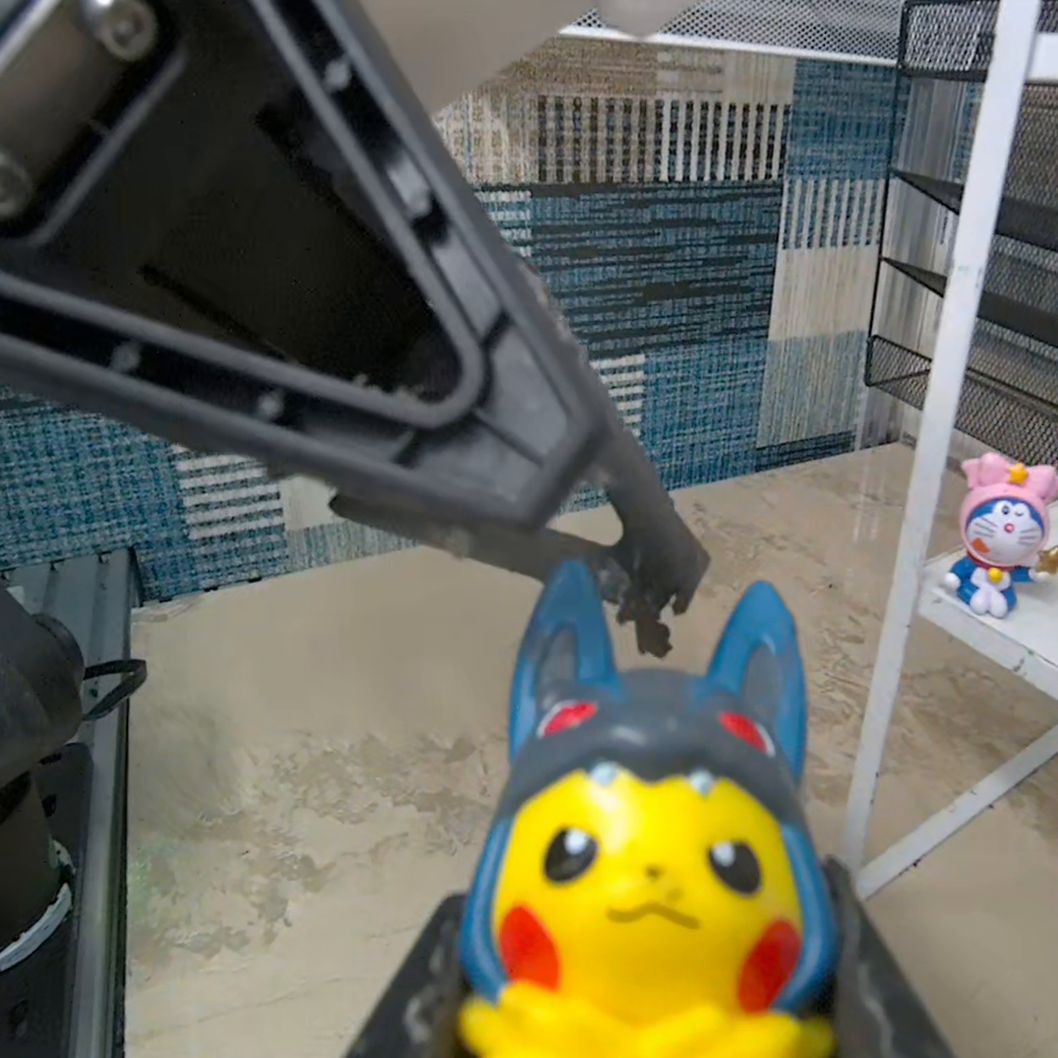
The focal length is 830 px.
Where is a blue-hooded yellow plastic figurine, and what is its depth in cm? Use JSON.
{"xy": [645, 921], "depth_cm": 7.1}
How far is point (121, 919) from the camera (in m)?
0.371
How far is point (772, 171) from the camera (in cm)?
76.7
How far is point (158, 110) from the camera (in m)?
0.096
